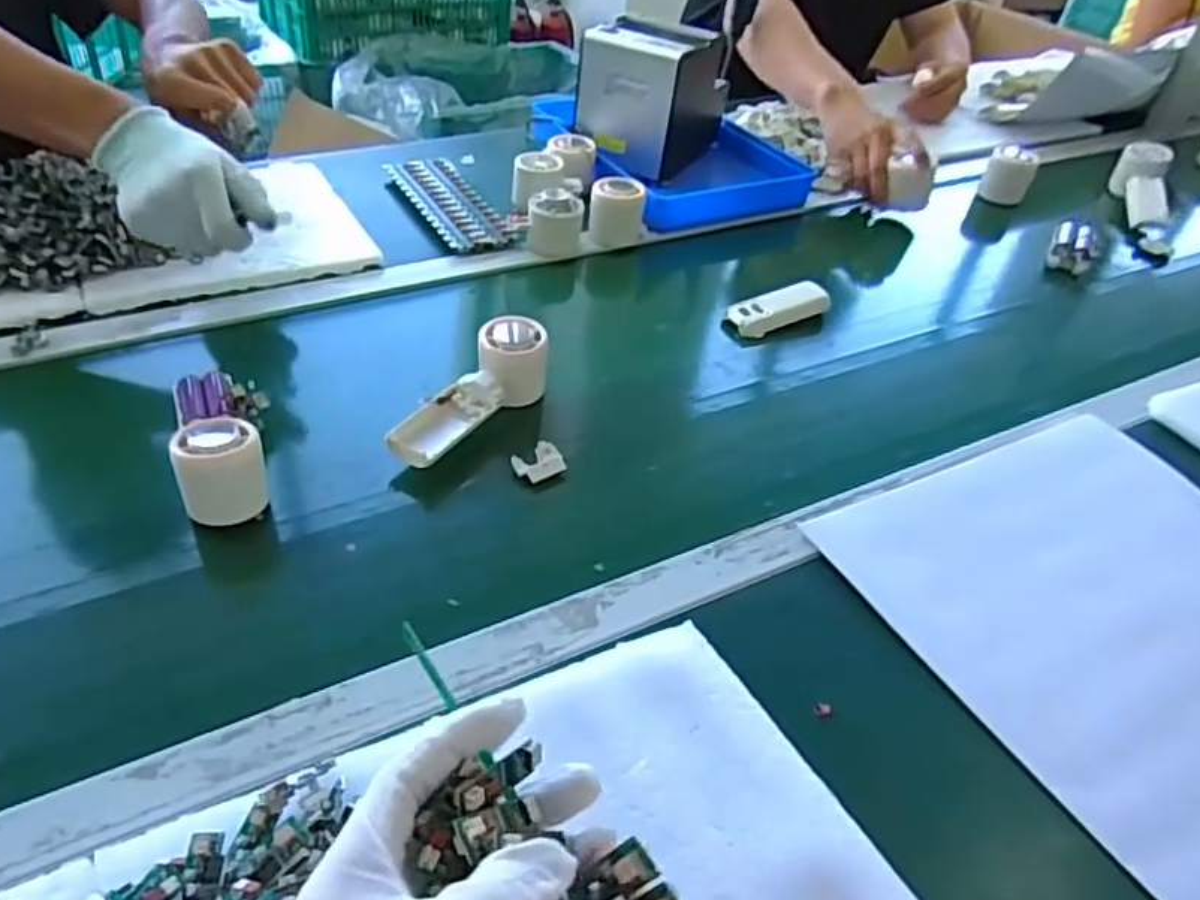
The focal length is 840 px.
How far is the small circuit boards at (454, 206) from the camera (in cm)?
93.4
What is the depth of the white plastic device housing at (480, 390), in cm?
64.7
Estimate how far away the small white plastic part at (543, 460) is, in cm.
63.4
